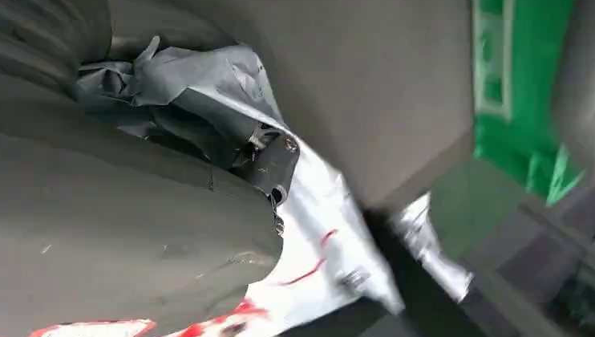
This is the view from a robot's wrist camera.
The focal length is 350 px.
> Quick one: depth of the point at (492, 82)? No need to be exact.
Roughly 31 cm from the viewpoint.
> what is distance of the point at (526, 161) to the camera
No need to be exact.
Maybe 34 cm.
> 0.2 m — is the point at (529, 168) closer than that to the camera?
No.
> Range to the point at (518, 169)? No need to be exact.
About 36 cm.
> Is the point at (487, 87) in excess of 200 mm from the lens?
Yes.
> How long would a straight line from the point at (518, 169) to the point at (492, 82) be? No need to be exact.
They're about 11 cm apart.
